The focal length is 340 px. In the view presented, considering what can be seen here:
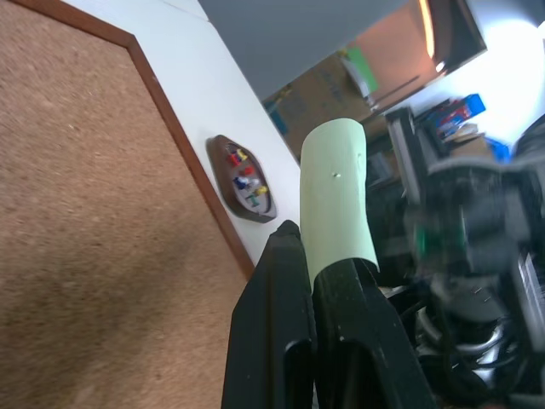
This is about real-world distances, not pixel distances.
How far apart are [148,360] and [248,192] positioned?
0.677ft

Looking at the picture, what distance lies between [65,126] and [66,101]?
0.018 meters

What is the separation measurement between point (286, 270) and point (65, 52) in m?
0.203

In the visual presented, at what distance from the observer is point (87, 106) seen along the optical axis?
0.188 meters

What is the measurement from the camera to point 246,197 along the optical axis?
32.3cm

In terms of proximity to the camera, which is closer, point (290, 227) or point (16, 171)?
point (290, 227)

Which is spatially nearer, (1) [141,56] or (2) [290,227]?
(2) [290,227]

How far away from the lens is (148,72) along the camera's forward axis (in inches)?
10.38

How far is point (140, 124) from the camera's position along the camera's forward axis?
0.225m

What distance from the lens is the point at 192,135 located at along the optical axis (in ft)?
1.023

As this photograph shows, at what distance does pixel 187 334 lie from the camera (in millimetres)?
174

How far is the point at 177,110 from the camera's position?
12.14 inches

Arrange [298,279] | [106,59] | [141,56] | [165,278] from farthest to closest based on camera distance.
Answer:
[141,56] > [106,59] > [165,278] > [298,279]

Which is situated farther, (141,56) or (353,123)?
(141,56)

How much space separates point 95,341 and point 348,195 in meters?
0.114

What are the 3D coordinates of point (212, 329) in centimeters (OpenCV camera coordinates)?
(-3.4, 7.1, 19.2)

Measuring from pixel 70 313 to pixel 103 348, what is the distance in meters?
0.019

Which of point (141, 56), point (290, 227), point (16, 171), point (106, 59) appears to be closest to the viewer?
point (290, 227)

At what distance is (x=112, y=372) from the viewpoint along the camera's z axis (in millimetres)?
130

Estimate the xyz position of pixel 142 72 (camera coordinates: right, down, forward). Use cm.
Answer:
(-9.9, -10.3, 25.7)

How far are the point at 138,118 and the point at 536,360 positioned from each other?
262 mm

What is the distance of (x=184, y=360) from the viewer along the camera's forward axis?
16.4 centimetres

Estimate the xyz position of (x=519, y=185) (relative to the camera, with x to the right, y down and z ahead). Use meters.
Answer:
(0.103, -0.009, 0.138)
